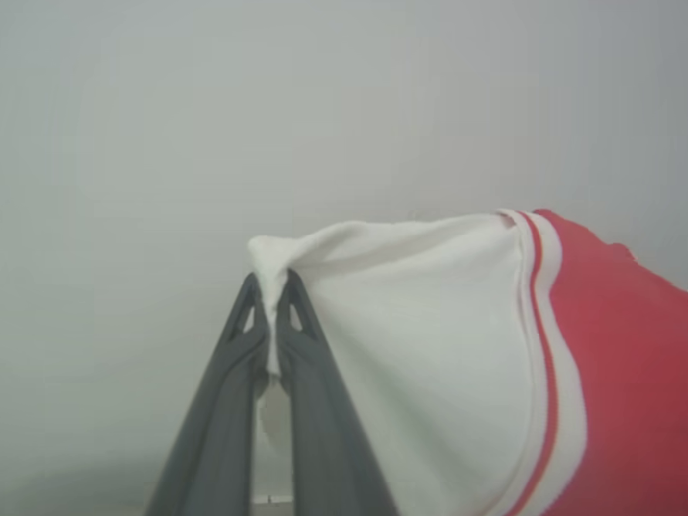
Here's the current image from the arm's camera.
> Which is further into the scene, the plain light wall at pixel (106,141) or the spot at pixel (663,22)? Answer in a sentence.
Comparing how far the plain light wall at pixel (106,141) and the spot at pixel (663,22) are from the camera, the farther is the spot at pixel (663,22).
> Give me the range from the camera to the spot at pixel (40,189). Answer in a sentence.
From where the picture was taken, the spot at pixel (40,189) is about 0.284 metres away.
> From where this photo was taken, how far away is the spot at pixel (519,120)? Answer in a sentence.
The camera is separated from the spot at pixel (519,120) by 0.347 metres.
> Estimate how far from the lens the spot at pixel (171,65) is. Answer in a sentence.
Seen from the camera, the spot at pixel (171,65) lies at a depth of 0.272 metres.
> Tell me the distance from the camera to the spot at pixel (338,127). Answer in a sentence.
The photo places the spot at pixel (338,127) at a depth of 0.320 metres.
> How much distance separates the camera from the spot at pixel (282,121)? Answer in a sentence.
Relative to the camera, the spot at pixel (282,121) sits at a depth of 0.308 metres.
